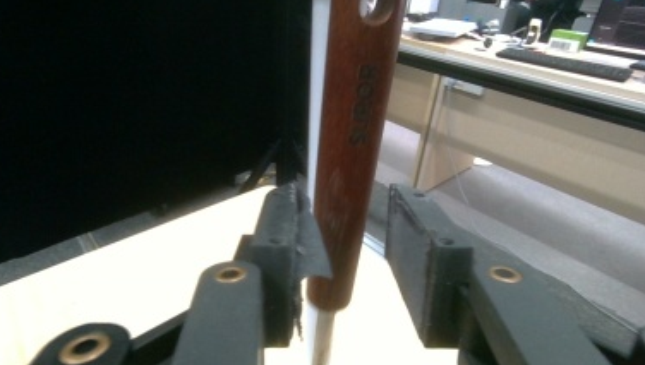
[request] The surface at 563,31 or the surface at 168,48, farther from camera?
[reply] The surface at 563,31 is further.
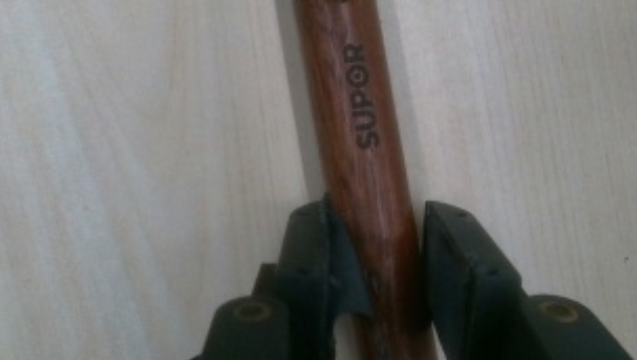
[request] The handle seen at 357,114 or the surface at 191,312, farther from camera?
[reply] The surface at 191,312 is further.
